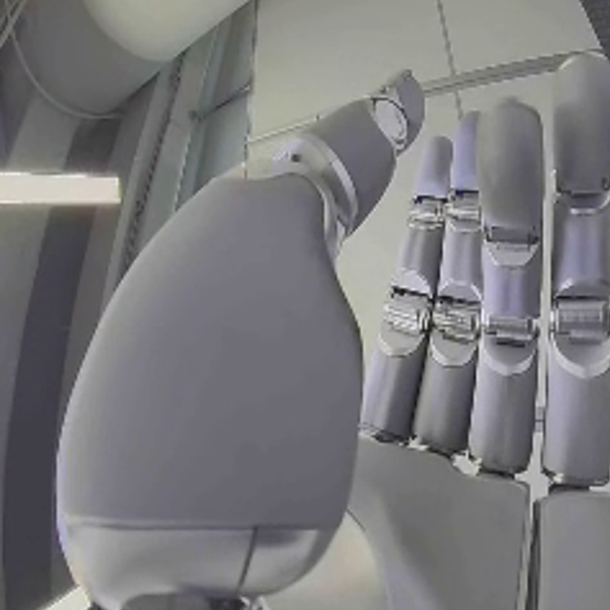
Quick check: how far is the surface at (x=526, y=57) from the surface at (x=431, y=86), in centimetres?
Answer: 31.3 centimetres or so.
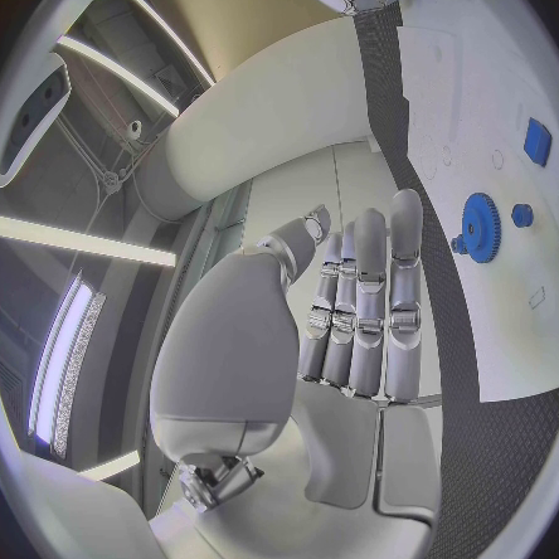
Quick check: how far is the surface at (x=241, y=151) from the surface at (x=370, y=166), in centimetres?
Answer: 102.5 centimetres or so.
